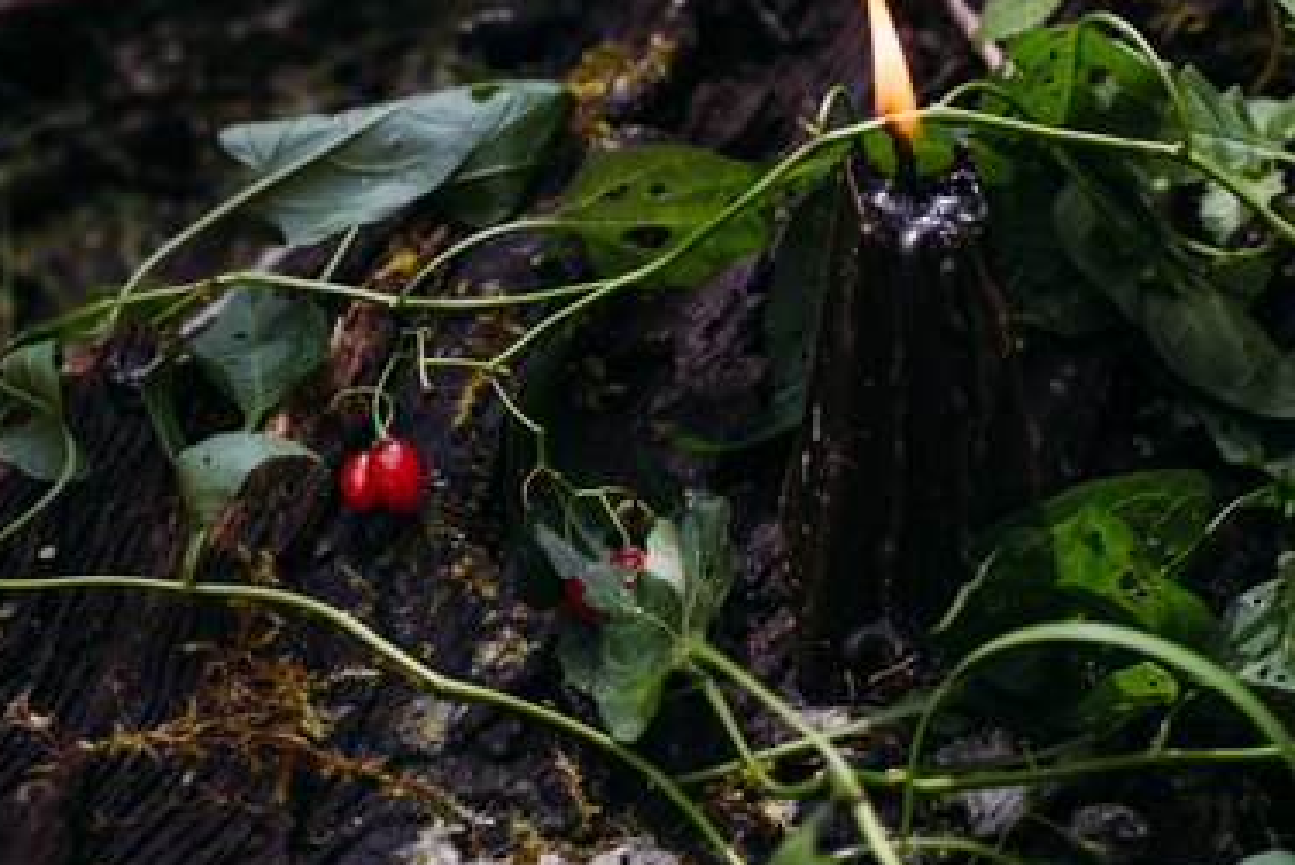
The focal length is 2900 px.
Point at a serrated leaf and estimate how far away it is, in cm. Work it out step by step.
Position in the image: (394, 156)
Opposite edges: (256, 180), (566, 105)
Span in pixels = √((566 − 256)² + (180 − 105)²) = 319 px
Real span ≈ 6.4 cm
Distance from the camera = focal length × real span ÷ span in pixels = 2900 × 6.4 ÷ 319 = 58.2 cm
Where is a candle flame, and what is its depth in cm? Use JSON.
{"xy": [890, 70], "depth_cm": 49.5}
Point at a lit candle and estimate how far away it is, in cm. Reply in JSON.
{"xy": [897, 404], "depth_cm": 49.5}
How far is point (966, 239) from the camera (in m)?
0.487
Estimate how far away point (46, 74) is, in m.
0.868
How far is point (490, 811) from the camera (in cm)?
50.5
